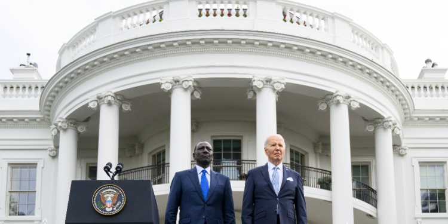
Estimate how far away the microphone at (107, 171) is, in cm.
941.4
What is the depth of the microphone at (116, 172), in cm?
930.5
